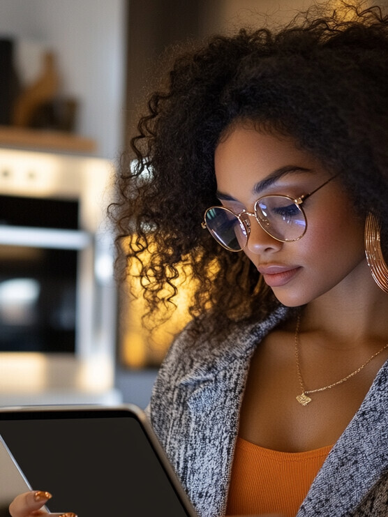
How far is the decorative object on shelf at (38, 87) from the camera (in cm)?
293.6
